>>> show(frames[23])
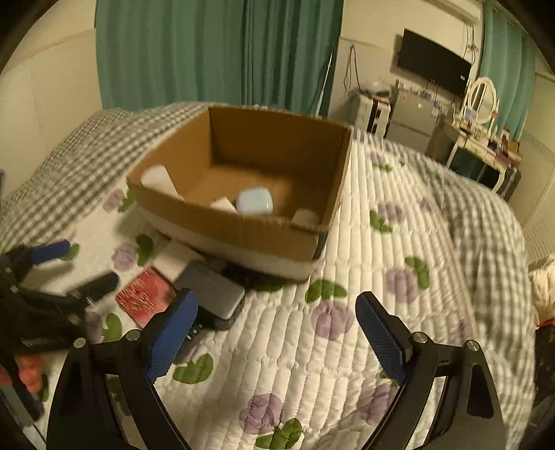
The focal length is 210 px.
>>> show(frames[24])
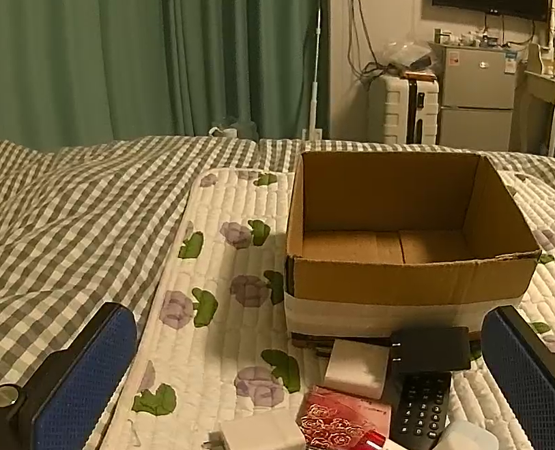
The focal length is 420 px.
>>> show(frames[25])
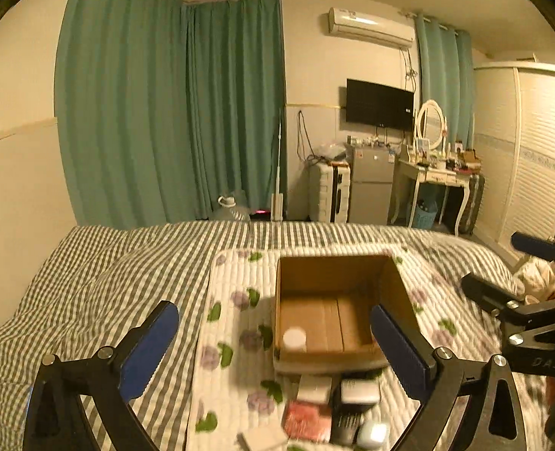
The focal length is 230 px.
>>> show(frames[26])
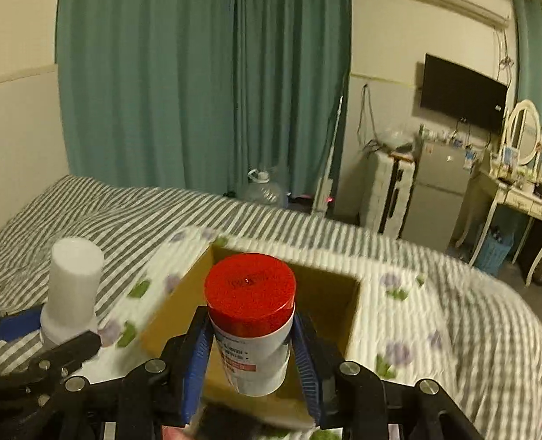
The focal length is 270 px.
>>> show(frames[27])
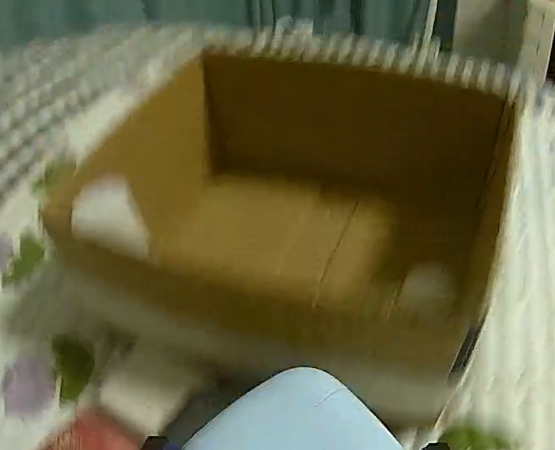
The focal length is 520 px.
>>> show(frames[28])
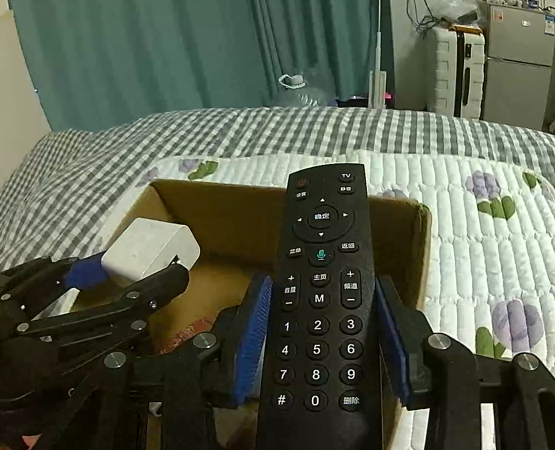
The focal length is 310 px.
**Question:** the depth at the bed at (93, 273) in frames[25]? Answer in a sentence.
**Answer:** That's 0.511 m.

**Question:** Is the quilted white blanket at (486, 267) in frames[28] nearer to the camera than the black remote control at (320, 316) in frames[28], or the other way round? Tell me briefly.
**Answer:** The black remote control, it seems.

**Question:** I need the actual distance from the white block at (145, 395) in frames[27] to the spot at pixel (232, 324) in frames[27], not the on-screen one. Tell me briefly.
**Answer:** Roughly 0.079 m in a straight line.

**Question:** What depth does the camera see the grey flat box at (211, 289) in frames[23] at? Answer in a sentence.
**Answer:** I'd estimate 0.189 m.

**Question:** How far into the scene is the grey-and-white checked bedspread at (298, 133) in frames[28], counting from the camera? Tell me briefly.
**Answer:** 0.424 m, roughly.

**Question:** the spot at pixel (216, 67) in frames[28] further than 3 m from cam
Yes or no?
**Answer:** No

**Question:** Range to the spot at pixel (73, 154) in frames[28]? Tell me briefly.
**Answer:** Approximately 0.639 m.

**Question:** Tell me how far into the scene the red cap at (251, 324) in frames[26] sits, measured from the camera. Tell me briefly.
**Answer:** Maybe 0.088 m.

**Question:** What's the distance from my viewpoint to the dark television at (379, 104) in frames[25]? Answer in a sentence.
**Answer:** I'd estimate 1.868 m.

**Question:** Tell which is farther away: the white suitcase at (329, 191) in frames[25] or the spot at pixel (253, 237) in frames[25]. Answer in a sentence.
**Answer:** The more distant is the white suitcase at (329, 191) in frames[25].

